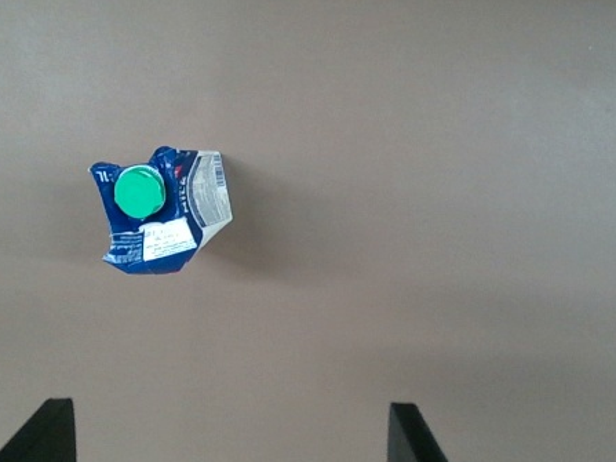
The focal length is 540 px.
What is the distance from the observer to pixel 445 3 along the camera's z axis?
0.518 metres

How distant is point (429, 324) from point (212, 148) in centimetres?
28.5

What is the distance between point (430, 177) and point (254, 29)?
0.744 ft

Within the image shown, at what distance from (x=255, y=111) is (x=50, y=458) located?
432 mm

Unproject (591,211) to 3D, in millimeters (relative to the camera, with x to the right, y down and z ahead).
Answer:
(283, -20, 550)

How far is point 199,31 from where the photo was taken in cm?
51.2

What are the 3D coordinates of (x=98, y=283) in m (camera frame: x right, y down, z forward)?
(-0.218, 0.055, 0.543)

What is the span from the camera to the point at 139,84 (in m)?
0.517

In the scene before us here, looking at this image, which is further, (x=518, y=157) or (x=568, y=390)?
(x=568, y=390)

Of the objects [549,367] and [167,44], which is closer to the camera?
[167,44]

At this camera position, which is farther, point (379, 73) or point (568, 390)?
point (568, 390)

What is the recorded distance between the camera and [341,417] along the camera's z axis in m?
0.571

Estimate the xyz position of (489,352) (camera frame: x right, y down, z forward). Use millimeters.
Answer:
(187, 125, 567)

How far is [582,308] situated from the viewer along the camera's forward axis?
56.4cm

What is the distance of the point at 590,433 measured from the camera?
0.582 m

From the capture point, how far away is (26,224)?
20.93 inches

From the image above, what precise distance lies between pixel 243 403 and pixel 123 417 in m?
0.131

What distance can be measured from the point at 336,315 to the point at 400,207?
0.418 ft

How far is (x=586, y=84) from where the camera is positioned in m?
0.533

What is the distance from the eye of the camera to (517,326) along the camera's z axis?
564mm

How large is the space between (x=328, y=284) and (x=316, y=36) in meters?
0.247
